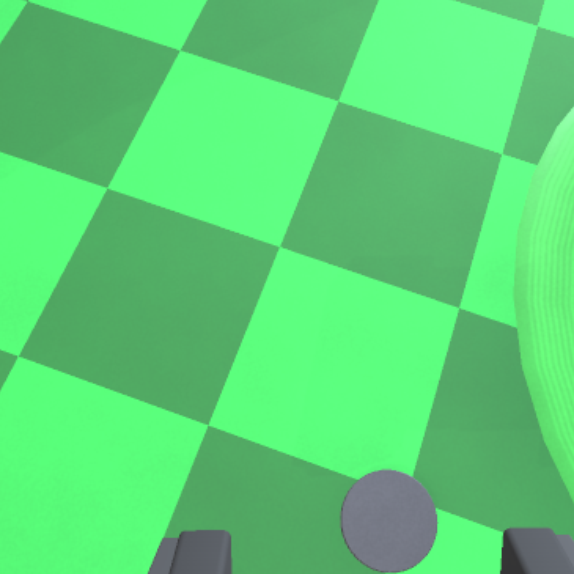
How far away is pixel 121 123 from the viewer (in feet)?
0.659

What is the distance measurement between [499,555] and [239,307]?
0.270 feet

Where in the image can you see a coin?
(389, 521)

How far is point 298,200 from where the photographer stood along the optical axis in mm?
194

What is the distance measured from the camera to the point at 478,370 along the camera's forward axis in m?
0.179

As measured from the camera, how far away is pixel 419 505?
0.542 feet

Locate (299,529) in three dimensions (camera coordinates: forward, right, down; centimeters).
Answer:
(16.5, 0.3, 5.3)

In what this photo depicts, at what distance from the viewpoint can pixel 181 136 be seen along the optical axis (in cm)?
20.0

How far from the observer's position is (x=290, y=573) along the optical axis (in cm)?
16.2

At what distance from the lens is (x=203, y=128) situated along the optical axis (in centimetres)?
20.1

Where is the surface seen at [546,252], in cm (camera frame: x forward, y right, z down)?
(17.5, 6.3, -0.8)

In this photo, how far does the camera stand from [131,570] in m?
0.162
